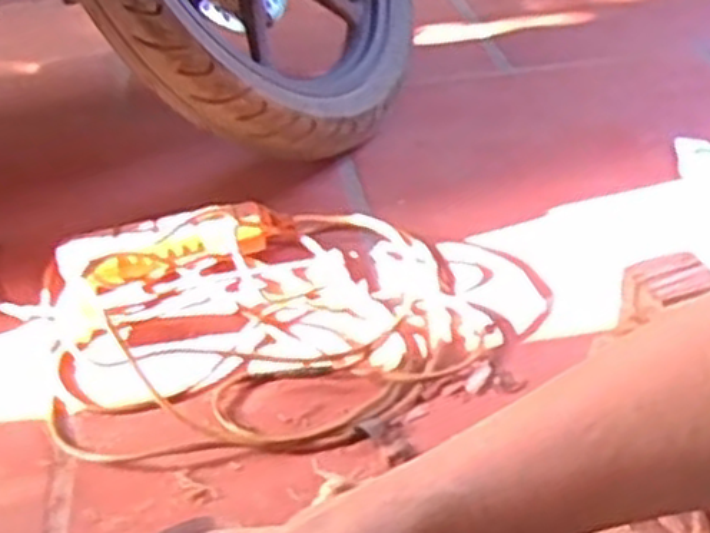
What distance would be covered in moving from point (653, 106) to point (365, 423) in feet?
2.192

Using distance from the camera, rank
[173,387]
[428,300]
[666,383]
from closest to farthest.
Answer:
[666,383], [173,387], [428,300]

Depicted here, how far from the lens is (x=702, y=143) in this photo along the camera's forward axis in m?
1.127

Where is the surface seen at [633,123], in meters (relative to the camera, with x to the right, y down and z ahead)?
(0.329, -0.169, 1.205)

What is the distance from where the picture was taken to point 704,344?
1.175 feet

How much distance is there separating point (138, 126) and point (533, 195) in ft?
1.906

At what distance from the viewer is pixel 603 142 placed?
1.168 meters

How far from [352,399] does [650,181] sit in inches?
18.43

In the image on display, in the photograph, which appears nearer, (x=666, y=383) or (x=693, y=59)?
(x=666, y=383)

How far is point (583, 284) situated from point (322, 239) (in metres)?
0.255

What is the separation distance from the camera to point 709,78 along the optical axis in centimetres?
130.2

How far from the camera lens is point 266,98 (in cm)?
99.6

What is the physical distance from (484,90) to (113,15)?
1.787ft

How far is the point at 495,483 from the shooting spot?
338 mm

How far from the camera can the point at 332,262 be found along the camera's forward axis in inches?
37.76

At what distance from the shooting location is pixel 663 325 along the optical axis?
14.60 inches

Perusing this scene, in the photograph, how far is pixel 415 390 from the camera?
80.2cm

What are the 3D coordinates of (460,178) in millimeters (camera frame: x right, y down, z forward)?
(113, -94, 1088)

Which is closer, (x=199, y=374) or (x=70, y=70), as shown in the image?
(x=199, y=374)

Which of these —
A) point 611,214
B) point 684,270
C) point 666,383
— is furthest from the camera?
point 611,214

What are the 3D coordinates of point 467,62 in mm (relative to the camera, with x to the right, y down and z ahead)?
(152, -277, 1376)

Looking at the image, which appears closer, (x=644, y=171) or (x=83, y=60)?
(x=644, y=171)

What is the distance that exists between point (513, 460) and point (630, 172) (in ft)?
2.646
